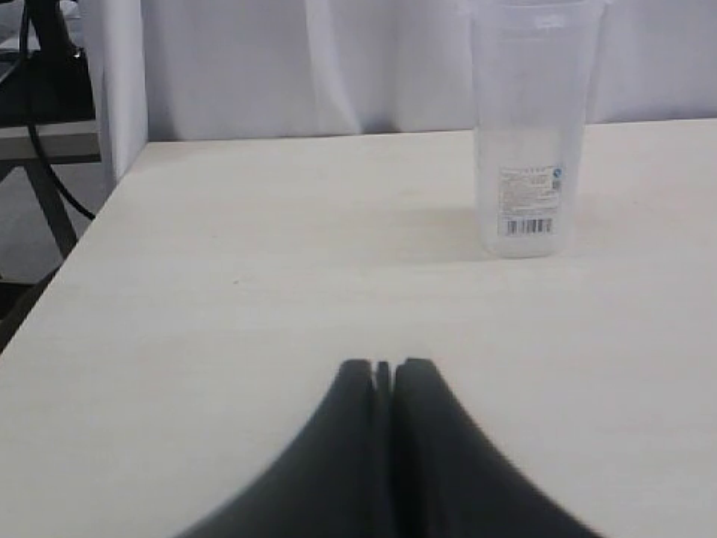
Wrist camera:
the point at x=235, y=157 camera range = 66 centimetres
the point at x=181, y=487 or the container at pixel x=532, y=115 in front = The point at x=181, y=487
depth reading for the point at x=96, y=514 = 35 centimetres
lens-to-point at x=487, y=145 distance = 46 centimetres
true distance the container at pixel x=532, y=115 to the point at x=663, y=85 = 29 centimetres
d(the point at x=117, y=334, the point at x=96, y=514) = 14 centimetres
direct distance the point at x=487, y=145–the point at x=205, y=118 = 32 centimetres
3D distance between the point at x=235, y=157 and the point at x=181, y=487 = 37 centimetres
